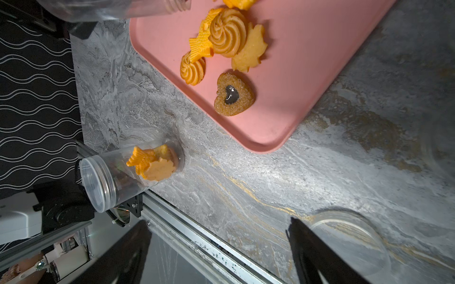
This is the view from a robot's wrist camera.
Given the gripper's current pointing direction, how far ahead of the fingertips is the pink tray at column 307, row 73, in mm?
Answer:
98 mm
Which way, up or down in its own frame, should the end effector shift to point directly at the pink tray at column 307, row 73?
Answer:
up
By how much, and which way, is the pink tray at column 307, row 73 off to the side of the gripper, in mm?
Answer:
81 mm right
